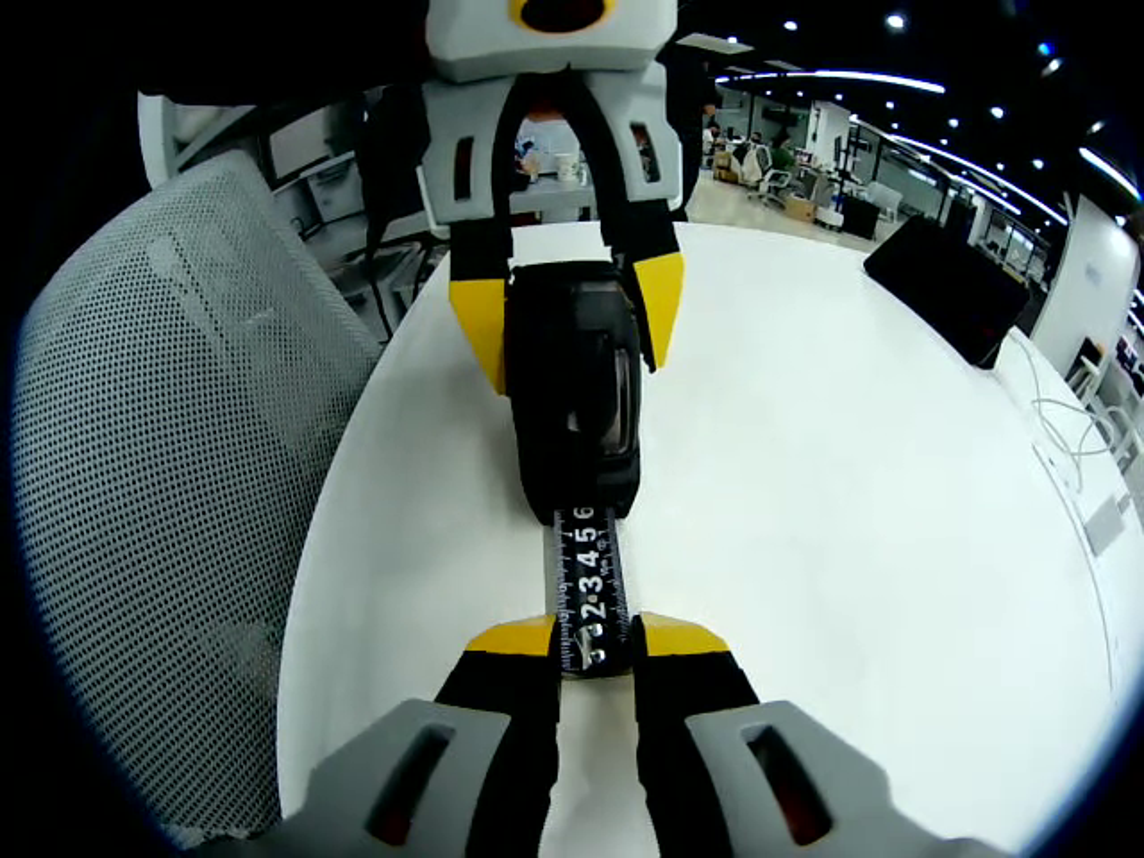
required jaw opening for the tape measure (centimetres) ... 2.2
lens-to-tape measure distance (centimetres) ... 11.5
